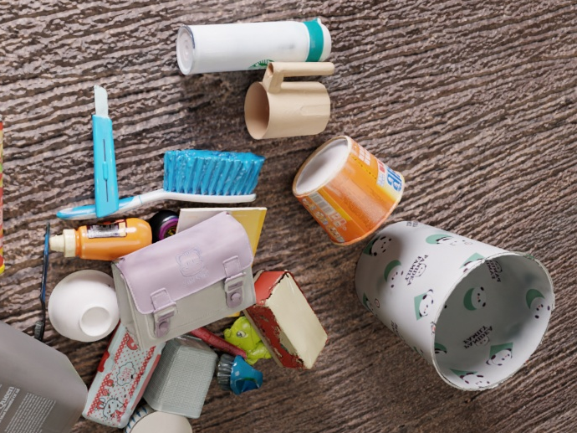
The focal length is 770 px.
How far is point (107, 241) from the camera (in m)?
1.099
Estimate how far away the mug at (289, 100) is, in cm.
113.4
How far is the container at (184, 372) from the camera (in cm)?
124.4
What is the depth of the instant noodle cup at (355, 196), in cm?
120.0
